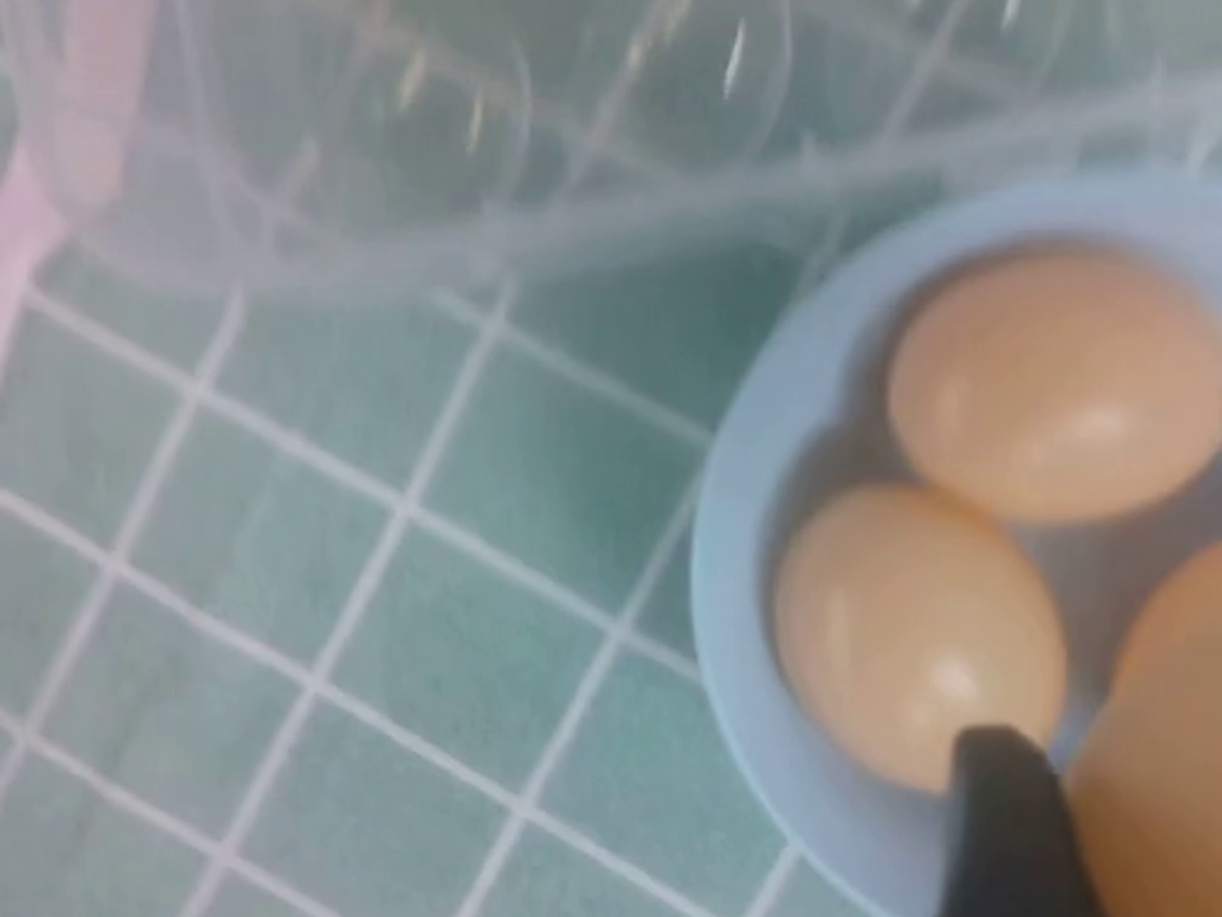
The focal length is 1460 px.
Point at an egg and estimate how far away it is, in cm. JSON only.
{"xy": [917, 627], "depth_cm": 22.2}
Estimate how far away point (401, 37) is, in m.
0.275
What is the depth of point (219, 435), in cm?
28.9
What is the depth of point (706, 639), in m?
0.223
